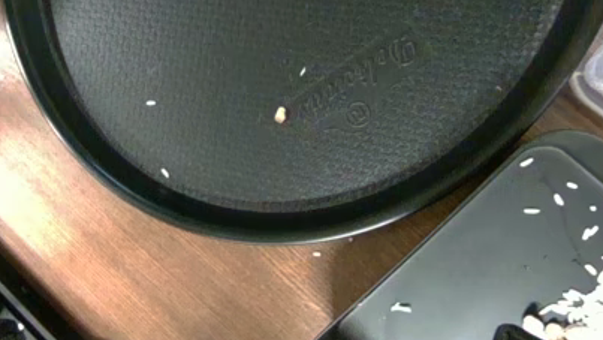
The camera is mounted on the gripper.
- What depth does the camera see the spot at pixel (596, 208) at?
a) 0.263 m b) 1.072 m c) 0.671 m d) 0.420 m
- a)
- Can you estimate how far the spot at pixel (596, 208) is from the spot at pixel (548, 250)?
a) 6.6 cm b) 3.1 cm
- b)
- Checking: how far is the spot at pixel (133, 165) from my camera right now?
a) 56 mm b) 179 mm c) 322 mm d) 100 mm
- c)
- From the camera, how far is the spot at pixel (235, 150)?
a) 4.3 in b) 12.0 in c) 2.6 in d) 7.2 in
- b)
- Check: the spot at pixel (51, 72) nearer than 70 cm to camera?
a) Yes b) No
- a)
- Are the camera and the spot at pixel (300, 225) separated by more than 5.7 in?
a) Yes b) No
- a)
